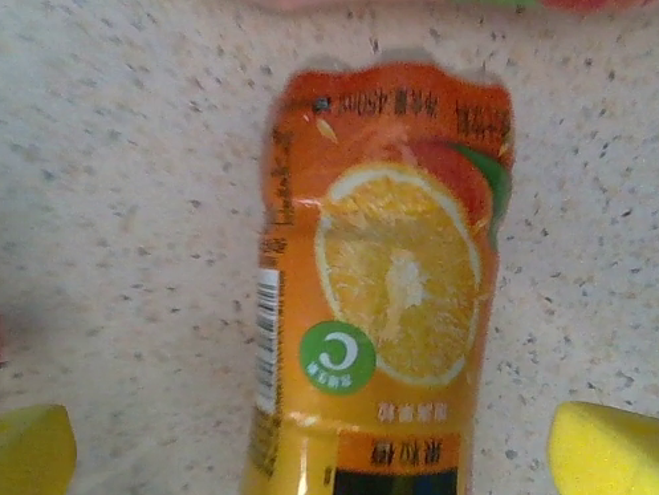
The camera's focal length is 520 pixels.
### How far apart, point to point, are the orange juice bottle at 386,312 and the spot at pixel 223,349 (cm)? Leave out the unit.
7.7

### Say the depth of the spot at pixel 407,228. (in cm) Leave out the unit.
10.8

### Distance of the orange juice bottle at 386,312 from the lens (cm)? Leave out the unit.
10.9

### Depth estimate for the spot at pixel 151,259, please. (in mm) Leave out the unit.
167

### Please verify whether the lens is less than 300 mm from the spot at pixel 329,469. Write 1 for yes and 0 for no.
1

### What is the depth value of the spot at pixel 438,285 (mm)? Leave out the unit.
110

